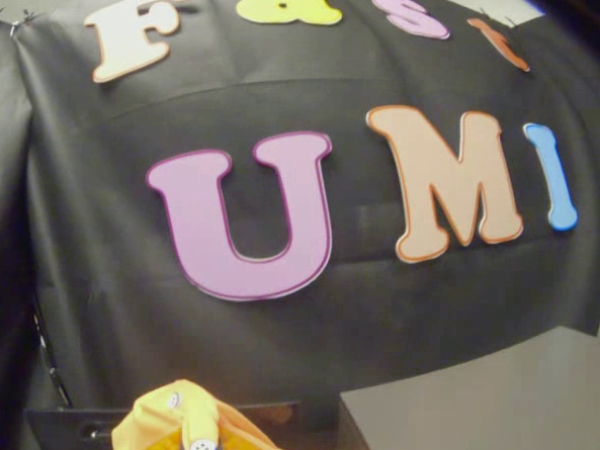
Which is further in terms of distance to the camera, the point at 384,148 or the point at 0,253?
the point at 384,148

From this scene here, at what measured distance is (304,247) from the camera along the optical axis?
1.750ft

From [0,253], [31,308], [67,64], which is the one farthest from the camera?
[67,64]

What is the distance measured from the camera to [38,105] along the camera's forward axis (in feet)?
1.537

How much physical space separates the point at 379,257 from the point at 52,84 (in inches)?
28.96

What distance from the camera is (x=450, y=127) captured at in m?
0.559

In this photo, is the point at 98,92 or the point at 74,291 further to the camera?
the point at 98,92

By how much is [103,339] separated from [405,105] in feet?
2.368

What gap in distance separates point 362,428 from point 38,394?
1.716 feet

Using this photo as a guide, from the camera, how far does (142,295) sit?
0.512 meters

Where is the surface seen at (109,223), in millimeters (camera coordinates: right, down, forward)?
(-327, -14, 514)

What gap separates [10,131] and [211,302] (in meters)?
0.524

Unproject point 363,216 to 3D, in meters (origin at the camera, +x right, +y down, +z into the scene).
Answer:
(0.105, -0.018, 0.537)

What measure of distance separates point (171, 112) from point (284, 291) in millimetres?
405

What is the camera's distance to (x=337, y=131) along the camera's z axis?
0.535m

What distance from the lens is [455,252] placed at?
55.3 cm

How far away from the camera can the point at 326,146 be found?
0.522m

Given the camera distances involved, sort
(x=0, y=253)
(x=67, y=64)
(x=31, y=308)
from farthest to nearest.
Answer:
(x=67, y=64), (x=31, y=308), (x=0, y=253)

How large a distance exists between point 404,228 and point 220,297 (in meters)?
0.339

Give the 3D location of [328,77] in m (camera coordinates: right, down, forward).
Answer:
(0.071, -0.308, 0.547)

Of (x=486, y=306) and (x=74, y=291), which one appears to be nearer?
(x=74, y=291)

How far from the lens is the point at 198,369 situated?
1.685 feet

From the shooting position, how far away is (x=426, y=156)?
1.740 ft
